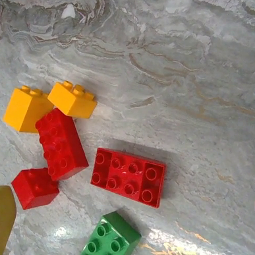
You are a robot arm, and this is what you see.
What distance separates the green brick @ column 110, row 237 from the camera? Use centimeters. Its depth is about 20.0 centimeters.
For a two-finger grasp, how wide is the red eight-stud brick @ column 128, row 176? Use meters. Roughly 0.034 meters.
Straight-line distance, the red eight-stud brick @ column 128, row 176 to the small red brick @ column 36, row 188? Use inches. That's roughly 3.8 inches.
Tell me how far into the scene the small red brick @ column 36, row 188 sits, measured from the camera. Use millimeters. Around 239 millimeters.
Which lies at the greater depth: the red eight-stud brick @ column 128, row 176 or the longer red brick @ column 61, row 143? That's the longer red brick.
